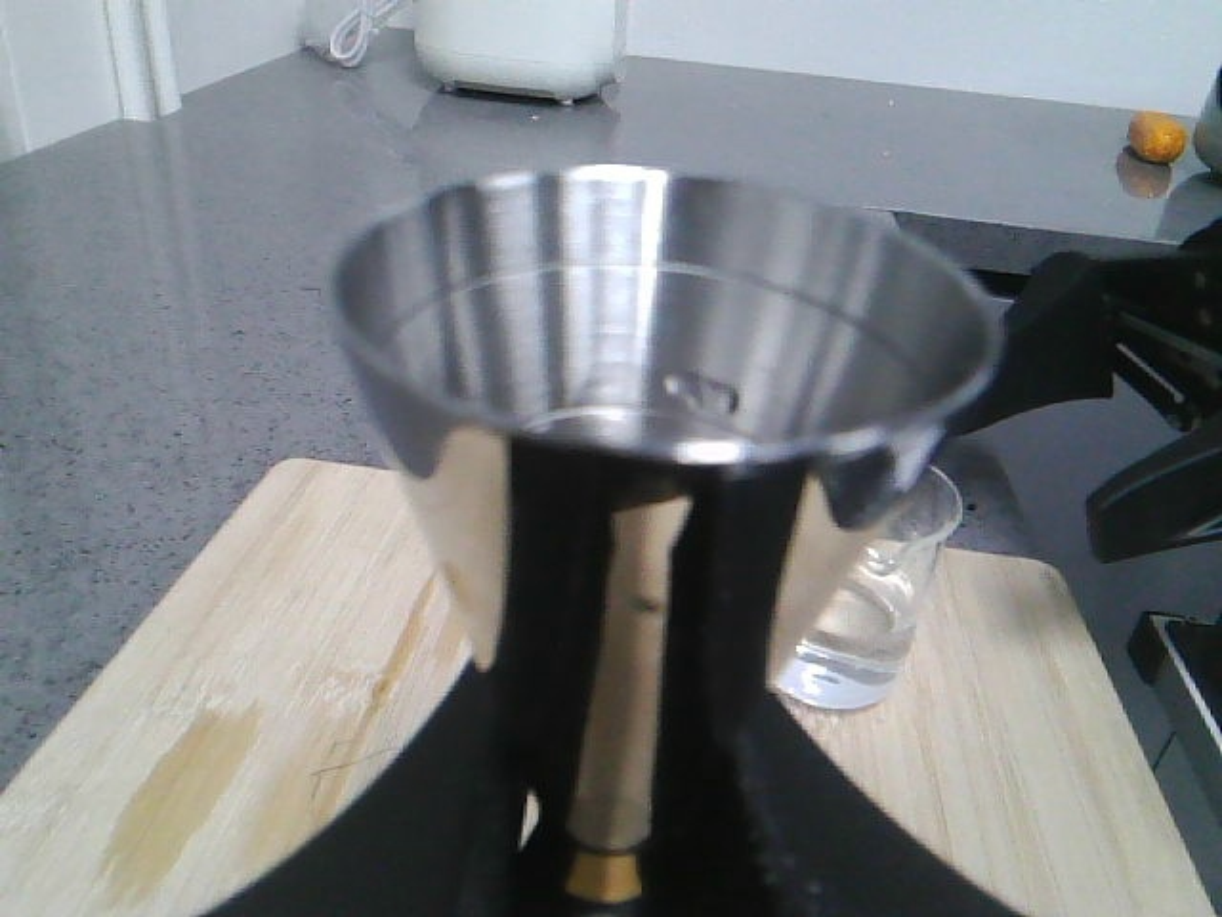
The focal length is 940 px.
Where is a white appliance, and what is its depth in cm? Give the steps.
Location: (558, 48)
Edge pixels: (417, 50), (623, 50)
Size in pixels = 623 − 417 = 206 px
Real size ≈ 21.2 cm
Distance from the camera = focal length × real size ÷ size in pixels = 940 × 21.2 ÷ 206 = 96.7 cm
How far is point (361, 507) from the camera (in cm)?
32.3
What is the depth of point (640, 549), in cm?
6.2
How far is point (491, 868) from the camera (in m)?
0.06
